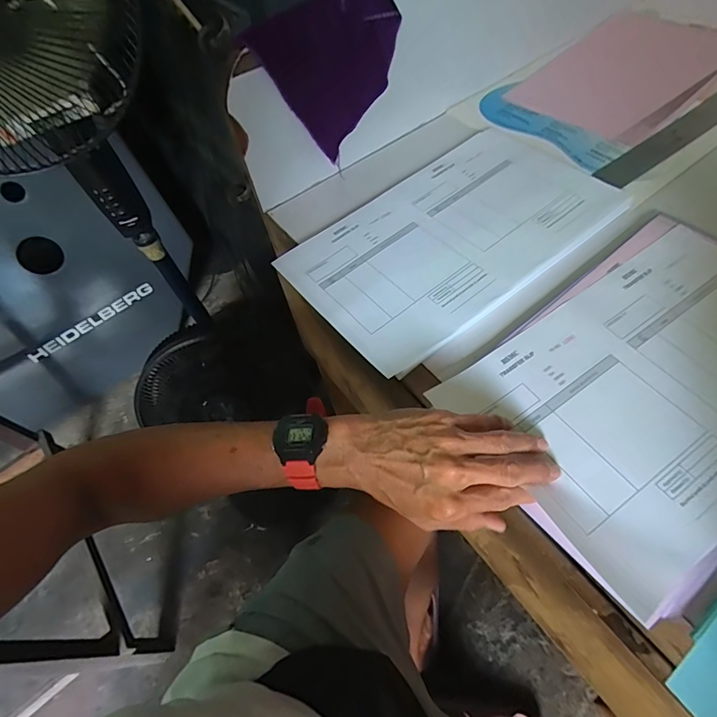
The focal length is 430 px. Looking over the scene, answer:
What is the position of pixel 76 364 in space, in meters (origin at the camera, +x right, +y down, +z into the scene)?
(-1.001, 0.023, 1.533)

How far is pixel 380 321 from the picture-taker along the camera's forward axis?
1.476ft

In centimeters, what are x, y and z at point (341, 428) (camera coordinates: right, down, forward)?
(-1.3, 5.5, 33.7)

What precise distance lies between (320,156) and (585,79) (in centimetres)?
48.0

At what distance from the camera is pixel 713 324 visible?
404 mm

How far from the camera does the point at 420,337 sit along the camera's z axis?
1.397ft

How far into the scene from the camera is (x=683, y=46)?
0.714 m

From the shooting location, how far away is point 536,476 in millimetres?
323

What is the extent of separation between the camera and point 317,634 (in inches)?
18.36

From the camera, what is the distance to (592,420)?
366mm

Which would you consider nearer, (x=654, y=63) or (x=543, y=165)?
(x=543, y=165)

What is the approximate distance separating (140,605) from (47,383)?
797 mm

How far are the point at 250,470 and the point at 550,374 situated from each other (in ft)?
0.906

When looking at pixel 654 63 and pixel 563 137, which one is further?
pixel 654 63

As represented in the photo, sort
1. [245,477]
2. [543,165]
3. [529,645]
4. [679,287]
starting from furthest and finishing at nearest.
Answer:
[529,645] → [543,165] → [679,287] → [245,477]

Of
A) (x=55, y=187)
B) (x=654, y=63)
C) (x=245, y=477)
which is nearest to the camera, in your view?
(x=245, y=477)

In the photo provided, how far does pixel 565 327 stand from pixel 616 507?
169 millimetres

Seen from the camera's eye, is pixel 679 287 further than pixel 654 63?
No

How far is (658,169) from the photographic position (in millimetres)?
543

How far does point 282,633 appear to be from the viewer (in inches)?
18.47

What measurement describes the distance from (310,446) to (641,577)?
0.807ft

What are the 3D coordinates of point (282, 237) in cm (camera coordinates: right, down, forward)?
(-10.5, -16.8, 59.5)

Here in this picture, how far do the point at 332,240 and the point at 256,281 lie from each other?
4.192 ft
